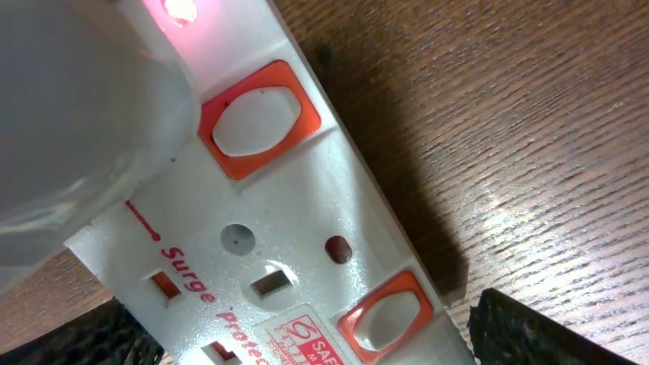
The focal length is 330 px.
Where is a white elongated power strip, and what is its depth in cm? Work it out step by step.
Pixel: (254, 258)
Opposite edges: (114, 293), (357, 154)
Apparent span = √((357 - 114)² + (293 - 154)²) = 280 px
Real span ≈ 6.4 cm
Depth = focal length · real span / apparent span = 330 · 6.4 / 280 = 7.5 cm
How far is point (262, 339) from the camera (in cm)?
7.7
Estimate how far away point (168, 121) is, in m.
0.058
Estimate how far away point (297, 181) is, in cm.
6.6
